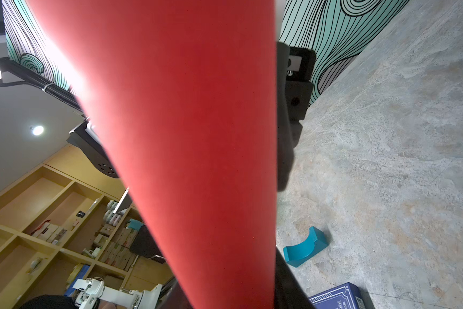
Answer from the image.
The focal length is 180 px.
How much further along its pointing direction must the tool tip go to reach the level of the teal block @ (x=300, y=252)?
~14.4 cm

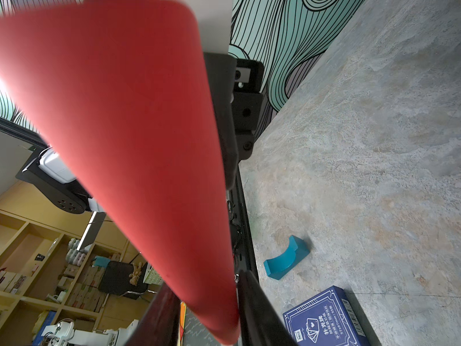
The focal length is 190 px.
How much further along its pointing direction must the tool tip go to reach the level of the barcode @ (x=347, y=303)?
~7.6 cm

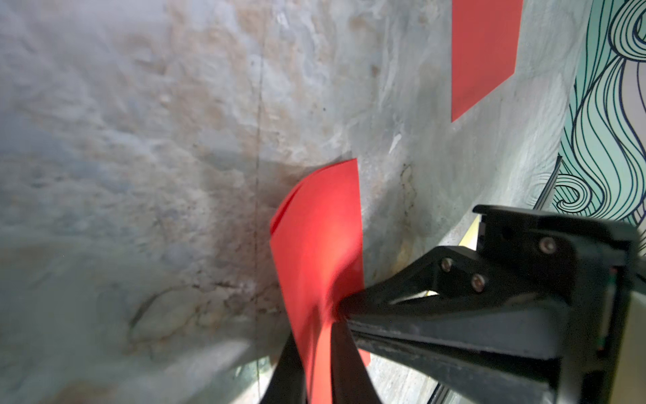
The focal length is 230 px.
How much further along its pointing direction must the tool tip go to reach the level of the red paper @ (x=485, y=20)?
~11.9 cm

